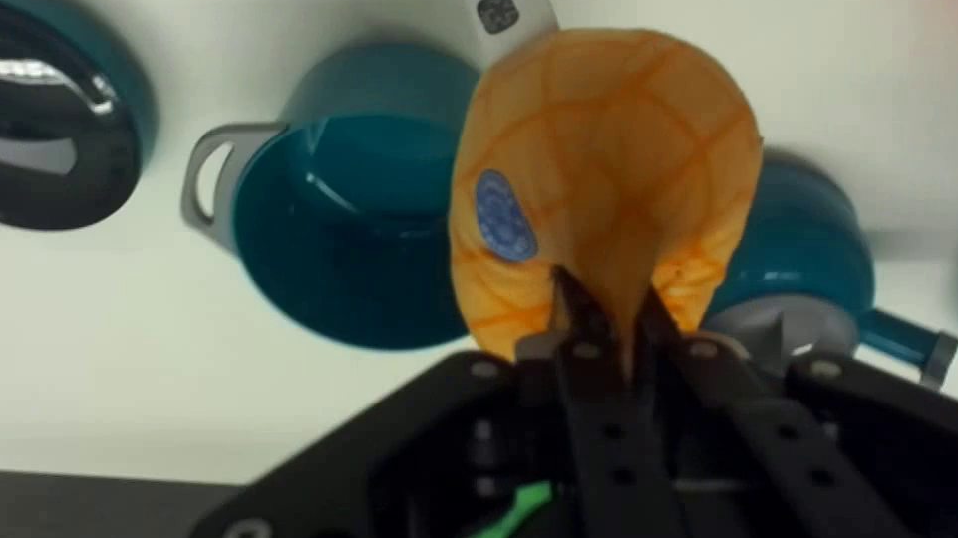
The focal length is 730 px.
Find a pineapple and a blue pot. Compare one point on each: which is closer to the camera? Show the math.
Pineapple: pixel (612, 106), depth ≈ 15.2 cm
Blue pot: pixel (351, 233), depth ≈ 35.3 cm
Comparison: 15.2 < 35.3
Closer to the camera: pineapple
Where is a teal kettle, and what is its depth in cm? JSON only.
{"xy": [800, 233], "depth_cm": 31.1}
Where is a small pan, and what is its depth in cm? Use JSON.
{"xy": [3, 106], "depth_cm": 29.5}
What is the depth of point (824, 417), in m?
0.11
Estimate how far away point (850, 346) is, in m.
0.30
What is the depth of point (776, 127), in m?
0.33
